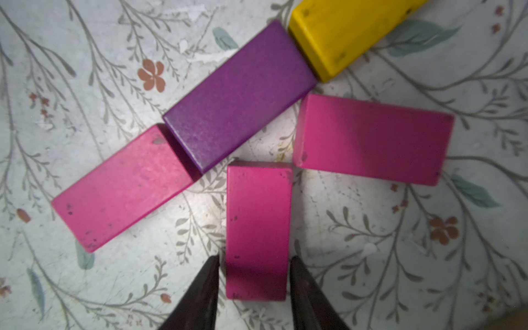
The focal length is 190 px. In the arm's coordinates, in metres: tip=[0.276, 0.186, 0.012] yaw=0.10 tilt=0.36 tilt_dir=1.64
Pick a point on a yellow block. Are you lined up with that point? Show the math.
Yellow block: pixel (351, 30)
Where the gripper would land: (256, 267)
Error right in the picture ~ 0.035 m
Error up in the picture ~ 0.100 m
Picture right, in the arm's axes = (cos(yaw), sin(yaw)) = (cos(0.10), sin(0.10)) = (0.995, 0.100)
Picture up, in the arm's axes = (-sin(yaw), cos(yaw)) = (-0.100, 0.995)
Move = error right * picture right + error up * picture up = 0.035 * (0.995, 0.100) + 0.100 * (-0.100, 0.995) = (0.025, 0.103) m
Target = tip + move = (0.276, 0.186) + (0.025, 0.103) = (0.301, 0.289) m
Distance to move = sqrt(0.025**2 + 0.103**2) = 0.106 m
Lined up (within 0.02 m)? 0.106 >= 0.02, so no
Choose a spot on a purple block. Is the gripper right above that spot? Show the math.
Purple block: pixel (240, 94)
Where the gripper would land: (256, 267)
Error right in the picture ~ -0.007 m
Error up in the picture ~ 0.078 m
Picture right, in the arm's axes = (cos(yaw), sin(yaw)) = (cos(0.10), sin(0.10)) = (0.995, 0.100)
Picture up, in the arm's axes = (-sin(yaw), cos(yaw)) = (-0.100, 0.995)
Move = error right * picture right + error up * picture up = -0.007 * (0.995, 0.100) + 0.078 * (-0.100, 0.995) = (-0.015, 0.077) m
Target = tip + move = (0.276, 0.186) + (-0.015, 0.077) = (0.261, 0.263) m
Distance to move = sqrt((-0.015)**2 + 0.077**2) = 0.078 m
Lined up (within 0.02 m)? 0.078 >= 0.02, so no
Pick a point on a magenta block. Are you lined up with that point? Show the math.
Magenta block: pixel (123, 188)
Where the gripper would land: (256, 267)
Error right in the picture ~ -0.058 m
Error up in the picture ~ 0.041 m
Picture right, in the arm's axes = (cos(yaw), sin(yaw)) = (cos(0.10), sin(0.10)) = (0.995, 0.100)
Picture up, in the arm's axes = (-sin(yaw), cos(yaw)) = (-0.100, 0.995)
Move = error right * picture right + error up * picture up = -0.058 * (0.995, 0.100) + 0.041 * (-0.100, 0.995) = (-0.062, 0.035) m
Target = tip + move = (0.276, 0.186) + (-0.062, 0.035) = (0.214, 0.221) m
Distance to move = sqrt((-0.062)**2 + 0.035**2) = 0.071 m
Lined up (within 0.02 m)? 0.071 >= 0.02, so no
